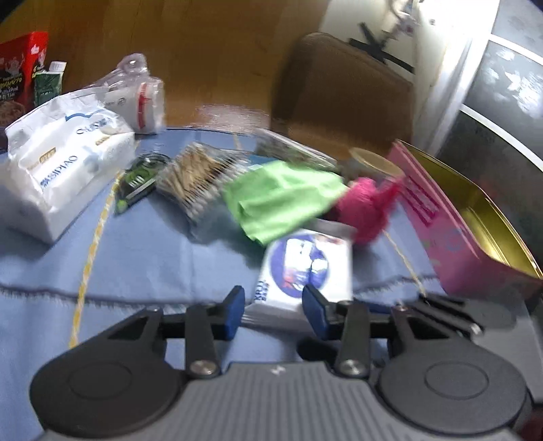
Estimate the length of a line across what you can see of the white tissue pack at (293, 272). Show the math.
Real size ~ 6.6 cm
Endpoints: (261, 269), (351, 280)
Size in pixels = sqrt((351 - 261)**2 + (280 - 269)**2) = 91 px
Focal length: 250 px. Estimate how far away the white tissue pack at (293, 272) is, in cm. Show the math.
Depth = focal length * real size / size in pixels = 250 * 6.6 / 91 = 18.1 cm
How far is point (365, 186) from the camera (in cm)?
21.2
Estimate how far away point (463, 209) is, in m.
0.49
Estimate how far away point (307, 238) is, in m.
0.20
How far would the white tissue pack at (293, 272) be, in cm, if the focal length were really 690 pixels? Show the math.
Depth = focal length * real size / size in pixels = 690 * 6.6 / 91 = 50.0 cm
